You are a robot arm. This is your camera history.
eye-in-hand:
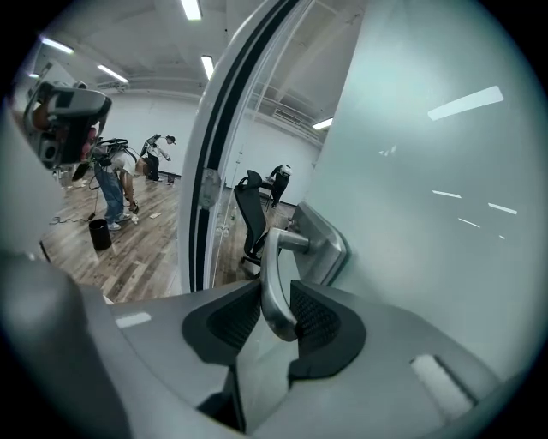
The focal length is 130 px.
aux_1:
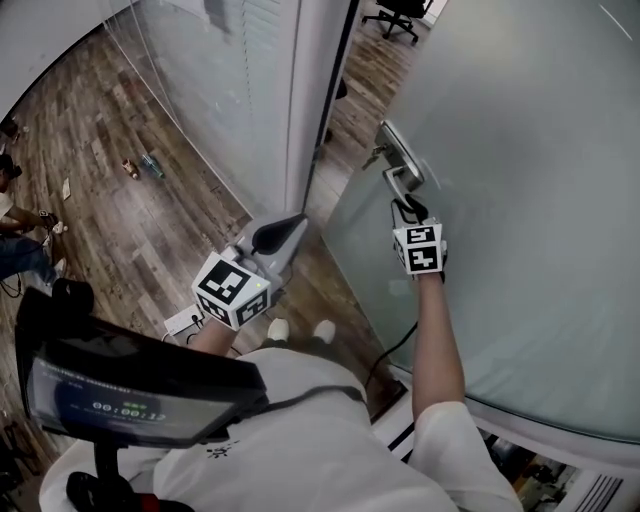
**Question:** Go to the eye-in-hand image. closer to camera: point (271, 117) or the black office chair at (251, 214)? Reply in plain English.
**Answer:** I'd say the black office chair at (251, 214).

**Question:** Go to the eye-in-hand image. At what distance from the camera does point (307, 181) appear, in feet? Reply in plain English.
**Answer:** 14.4 feet from the camera.

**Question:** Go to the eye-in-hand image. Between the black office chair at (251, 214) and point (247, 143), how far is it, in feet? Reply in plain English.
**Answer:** Best guess: 11.0 feet.

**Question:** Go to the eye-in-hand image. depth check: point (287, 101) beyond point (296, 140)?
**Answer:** no

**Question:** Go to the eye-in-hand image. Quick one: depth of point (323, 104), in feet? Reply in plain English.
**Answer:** The depth is 8.6 feet.

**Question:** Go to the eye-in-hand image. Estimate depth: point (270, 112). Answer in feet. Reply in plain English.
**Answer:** 10.9 feet.

